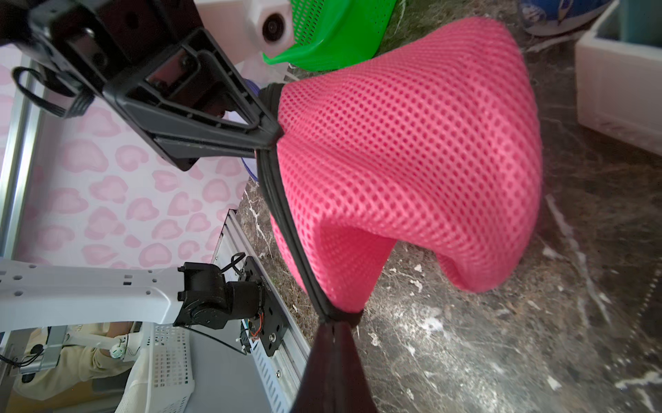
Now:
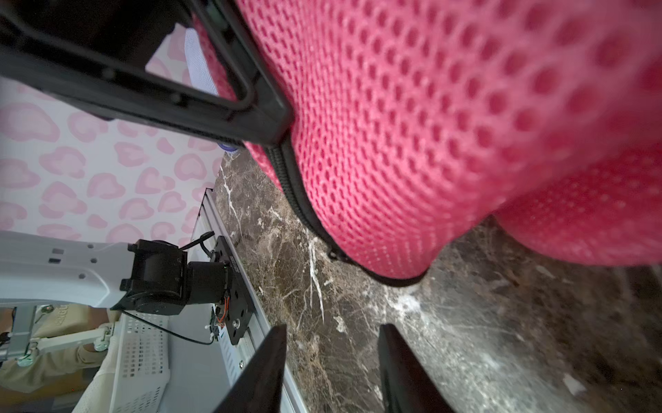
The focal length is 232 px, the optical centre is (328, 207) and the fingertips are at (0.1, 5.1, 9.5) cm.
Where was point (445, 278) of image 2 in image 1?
[462, 306]
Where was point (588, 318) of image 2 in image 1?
[562, 338]
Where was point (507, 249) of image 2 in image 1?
[507, 287]
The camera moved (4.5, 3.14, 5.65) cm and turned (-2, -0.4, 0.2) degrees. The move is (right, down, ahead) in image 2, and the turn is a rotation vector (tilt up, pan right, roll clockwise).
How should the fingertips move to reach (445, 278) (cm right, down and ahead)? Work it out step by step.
In image 1: (462, 306)
Lens distortion: small
With the camera's turn undone = (462, 306) rotated by (2, 0.4, -0.2) degrees = (463, 296)
Parallax in x = 463 - 445 = 18 px
Pixels from centre = 463 - 328 = 135 px
Depth = (focal length * move right - pixels from centre * move ahead) / parallax = (232 * 4.5 - 135 * 5.65) / 18 = (1044 - 762.75) / 18 = 281.25 / 18 = 15.6 cm
Right of the camera ≈ 7.9 cm
Down from the camera ≈ 4.5 cm
From the fingertips = (right, down, depth) - fingertips = (7.9, 4.5, 15.6) - (0.1, 5.1, 9.5) = (7.8, -0.6, 6.1) cm
Between the fingers? no
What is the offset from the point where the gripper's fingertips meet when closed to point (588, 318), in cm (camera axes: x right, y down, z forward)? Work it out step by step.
In image 1: (562, 338)
Lens distortion: small
With the camera's turn undone = (562, 338) rotated by (2, 0.4, -0.2) degrees = (561, 328)
Parallax in x = 561 - 588 = -27 px
Pixels from centre = 561 - 328 = 233 px
Depth = (focal length * move right - pixels from centre * move ahead) / parallax = (232 * 4.5 - 233 * 5.65) / (-27) = (1044 - 1316.45) / (-27) = -272.45 / (-27) = 10.1 cm
Right of the camera ≈ 11.4 cm
Down from the camera ≈ 4.6 cm
From the fingertips = (right, down, depth) - fingertips = (11.4, 4.6, 10.1) - (0.1, 5.1, 9.5) = (11.3, -0.5, 0.6) cm
Between the fingers? no
